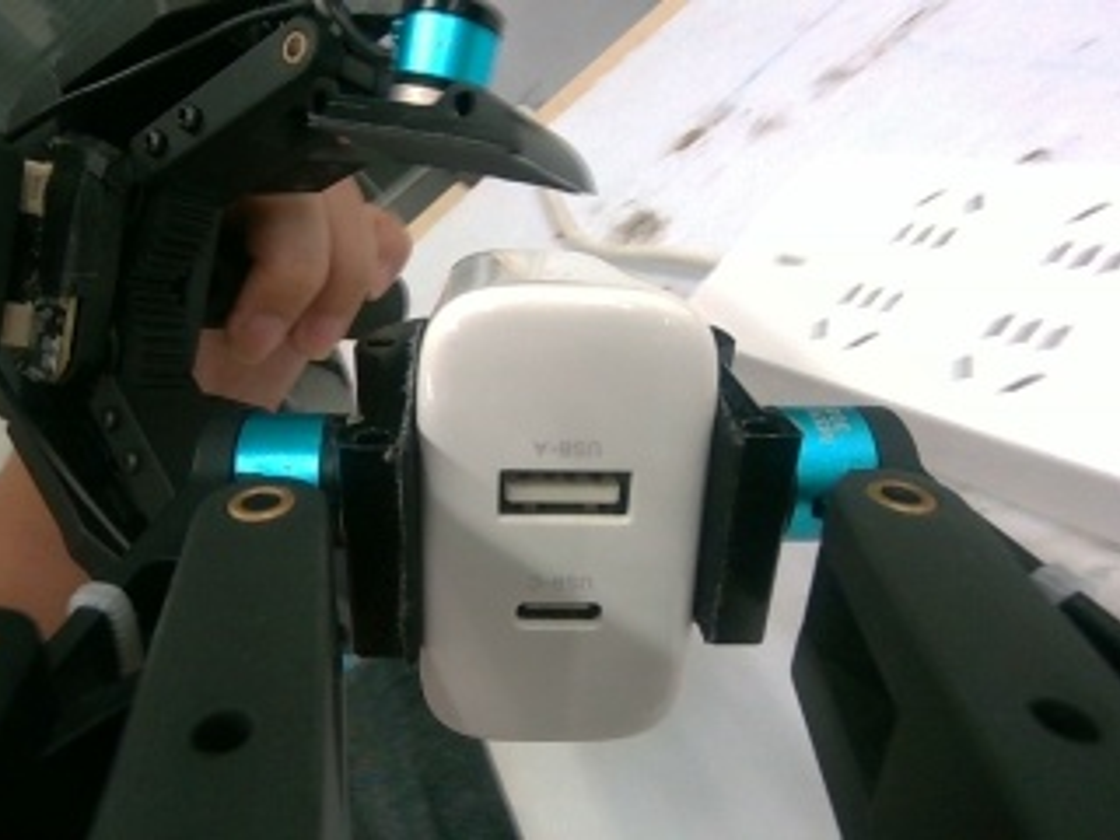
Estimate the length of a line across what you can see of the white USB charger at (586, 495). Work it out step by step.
Physical size ≈ 3.3 cm
Opposite edges: (425, 495), (701, 495)
Apparent size = 701 - 425 = 276 px
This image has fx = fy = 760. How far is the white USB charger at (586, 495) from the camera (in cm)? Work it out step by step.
Distance from the camera = focal length · physical size / apparent size = 760 · 3.3 / 276 = 9.1 cm
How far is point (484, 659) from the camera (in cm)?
9.6
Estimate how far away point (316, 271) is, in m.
0.175
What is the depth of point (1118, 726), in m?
0.050
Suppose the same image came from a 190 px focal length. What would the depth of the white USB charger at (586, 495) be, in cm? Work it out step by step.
Distance from the camera = focal length · physical size / apparent size = 190 · 3.3 / 276 = 2.3 cm
